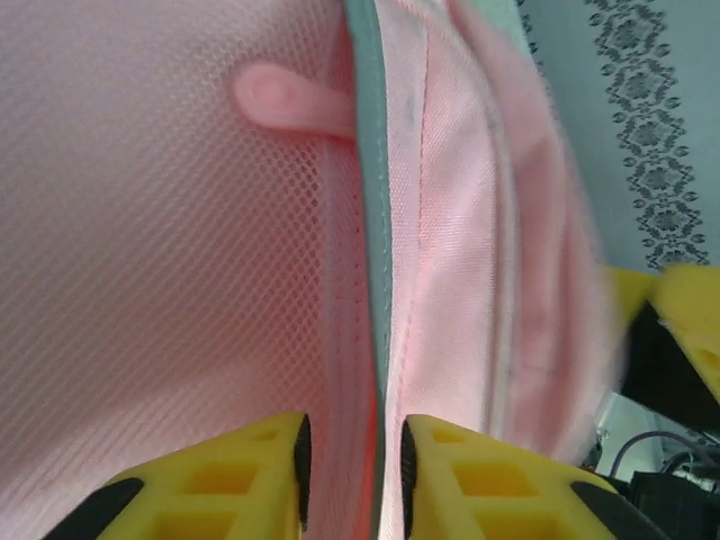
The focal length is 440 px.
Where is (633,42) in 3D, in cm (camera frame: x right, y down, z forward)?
(32.3, -26.6, 50.2)

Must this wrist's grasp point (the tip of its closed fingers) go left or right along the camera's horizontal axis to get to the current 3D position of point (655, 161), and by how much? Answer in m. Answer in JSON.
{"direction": "right", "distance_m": 0.379}

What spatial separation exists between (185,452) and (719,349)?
0.152 meters

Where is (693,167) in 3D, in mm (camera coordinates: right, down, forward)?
(410, -128, 526)

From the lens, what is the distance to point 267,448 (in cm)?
7.4

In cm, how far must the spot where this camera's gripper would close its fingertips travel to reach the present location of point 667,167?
61.9

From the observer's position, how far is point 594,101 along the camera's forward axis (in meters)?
0.559

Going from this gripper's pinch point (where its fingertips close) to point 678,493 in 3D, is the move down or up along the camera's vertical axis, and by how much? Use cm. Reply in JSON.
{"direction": "down", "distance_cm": 17.1}

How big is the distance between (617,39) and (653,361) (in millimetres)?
450

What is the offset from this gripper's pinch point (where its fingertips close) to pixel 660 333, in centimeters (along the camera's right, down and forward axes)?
(16.7, -0.2, 14.4)

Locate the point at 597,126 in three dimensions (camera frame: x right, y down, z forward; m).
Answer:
(0.319, -0.192, 0.571)

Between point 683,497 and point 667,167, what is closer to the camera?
point 683,497

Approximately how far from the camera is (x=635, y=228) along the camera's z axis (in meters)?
0.606

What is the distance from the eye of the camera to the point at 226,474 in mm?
72

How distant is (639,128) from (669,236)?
15.2cm

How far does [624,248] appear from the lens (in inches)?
24.79

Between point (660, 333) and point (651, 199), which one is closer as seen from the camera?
point (660, 333)

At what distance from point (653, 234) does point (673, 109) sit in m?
0.166

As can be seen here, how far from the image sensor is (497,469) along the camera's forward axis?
2.82 inches

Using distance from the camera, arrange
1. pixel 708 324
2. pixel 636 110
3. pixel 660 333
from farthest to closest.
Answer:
pixel 636 110
pixel 660 333
pixel 708 324

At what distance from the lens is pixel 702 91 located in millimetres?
486

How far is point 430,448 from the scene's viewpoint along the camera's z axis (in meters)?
0.074

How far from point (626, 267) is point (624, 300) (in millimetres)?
477

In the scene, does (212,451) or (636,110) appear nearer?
(212,451)

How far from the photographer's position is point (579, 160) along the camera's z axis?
607mm

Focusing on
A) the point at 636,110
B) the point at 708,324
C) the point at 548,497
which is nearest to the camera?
the point at 548,497

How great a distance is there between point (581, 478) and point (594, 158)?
632 millimetres
